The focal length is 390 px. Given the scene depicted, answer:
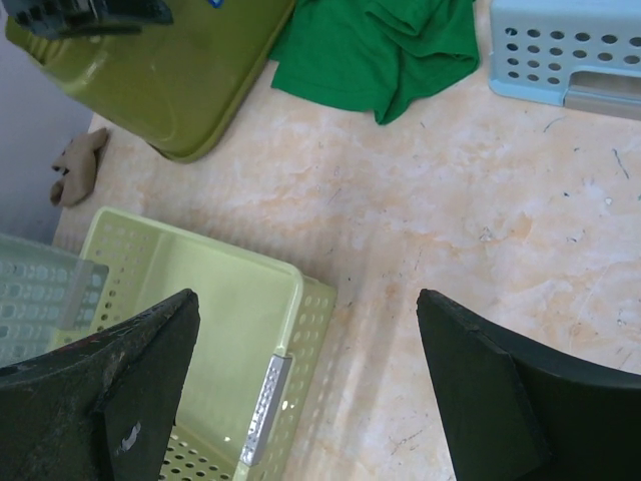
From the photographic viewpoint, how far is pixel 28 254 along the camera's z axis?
17.10 inches

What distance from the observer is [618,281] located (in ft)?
0.848

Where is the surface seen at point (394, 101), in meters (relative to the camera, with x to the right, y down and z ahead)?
(0.068, -0.132, 0.363)

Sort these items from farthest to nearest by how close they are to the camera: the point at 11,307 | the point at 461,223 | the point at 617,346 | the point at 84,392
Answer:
the point at 11,307 > the point at 461,223 > the point at 617,346 > the point at 84,392

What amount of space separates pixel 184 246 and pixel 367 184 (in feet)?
0.787

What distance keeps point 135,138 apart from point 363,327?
45.3cm

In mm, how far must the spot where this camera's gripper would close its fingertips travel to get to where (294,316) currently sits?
137

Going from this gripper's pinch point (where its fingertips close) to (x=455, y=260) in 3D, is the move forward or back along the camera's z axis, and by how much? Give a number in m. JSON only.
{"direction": "forward", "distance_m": 0.165}

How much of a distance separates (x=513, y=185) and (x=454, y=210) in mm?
48

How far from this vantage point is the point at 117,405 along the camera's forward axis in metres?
0.086

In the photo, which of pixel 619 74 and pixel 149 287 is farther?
pixel 149 287

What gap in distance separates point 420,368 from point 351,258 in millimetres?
112

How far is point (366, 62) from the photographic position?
0.379 m

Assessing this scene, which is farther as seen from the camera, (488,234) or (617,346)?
(488,234)

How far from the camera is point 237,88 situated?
46.9 centimetres

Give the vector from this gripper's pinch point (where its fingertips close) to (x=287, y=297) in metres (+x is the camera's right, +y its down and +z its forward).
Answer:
(-0.028, 0.032, 0.237)

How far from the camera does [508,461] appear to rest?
0.082 m

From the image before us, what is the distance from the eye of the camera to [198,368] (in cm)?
42.1

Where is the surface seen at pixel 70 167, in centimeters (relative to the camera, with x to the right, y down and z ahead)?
(-40.5, -12.3, 62.9)

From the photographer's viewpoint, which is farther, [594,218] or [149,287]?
[149,287]

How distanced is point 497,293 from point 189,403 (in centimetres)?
32.7

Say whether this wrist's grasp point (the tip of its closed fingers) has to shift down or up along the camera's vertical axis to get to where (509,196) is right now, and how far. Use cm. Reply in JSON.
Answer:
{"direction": "up", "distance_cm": 5.7}

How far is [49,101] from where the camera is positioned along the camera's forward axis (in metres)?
0.656

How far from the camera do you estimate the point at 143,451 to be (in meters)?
0.100

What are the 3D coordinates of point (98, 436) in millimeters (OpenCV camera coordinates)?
(-45, 39, 79)

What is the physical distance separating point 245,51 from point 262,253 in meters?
0.237

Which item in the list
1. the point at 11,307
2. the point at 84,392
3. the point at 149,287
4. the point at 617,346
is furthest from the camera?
the point at 149,287
